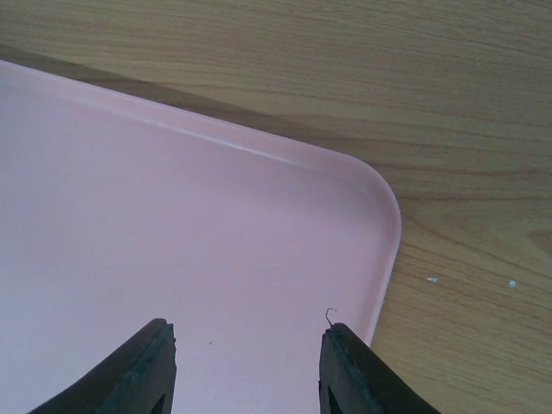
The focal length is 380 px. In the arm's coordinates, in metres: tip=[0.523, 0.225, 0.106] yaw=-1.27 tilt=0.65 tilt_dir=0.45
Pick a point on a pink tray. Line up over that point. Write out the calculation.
Pink tray: at (103, 211)
Spot straight below the gripper: (273, 313)
Offset right in the picture ≈ -0.090 m
Offset up in the picture ≈ 0.052 m
Picture right, in the arm's axes = (cos(yaw), sin(yaw)) = (cos(-1.27), sin(-1.27)) = (0.296, -0.955)
Picture up, in the arm's axes = (-sin(yaw), cos(yaw)) = (0.955, 0.296)
Move = offset right · picture right + offset up · picture up = -0.090 · (0.296, -0.955) + 0.052 · (0.955, 0.296) = (0.023, 0.101) m
New position = tip + move = (0.523, 0.225) + (0.023, 0.101) = (0.546, 0.326) m
Length of the move = √(0.023² + 0.101²) = 0.104 m
Already lined up (within 0.02 m)? 0.104 ≥ 0.02, so no
